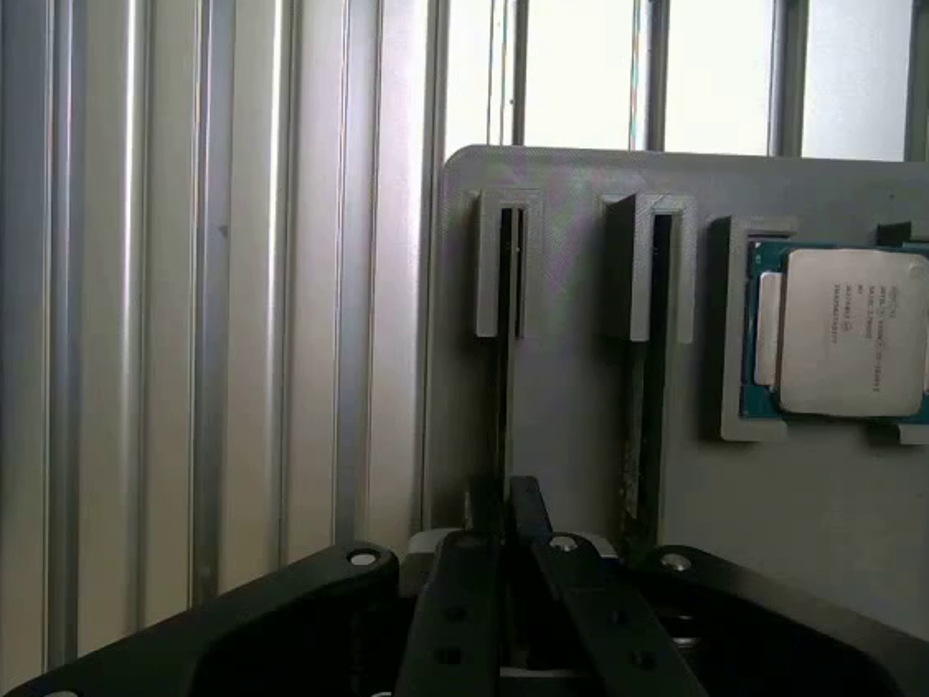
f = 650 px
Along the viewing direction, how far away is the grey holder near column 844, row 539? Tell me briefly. Maybe 7.0 inches.
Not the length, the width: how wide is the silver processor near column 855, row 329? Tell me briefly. Around 1.5 inches, I'd say.
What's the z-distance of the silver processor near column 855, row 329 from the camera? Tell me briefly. Approximately 6.3 inches.
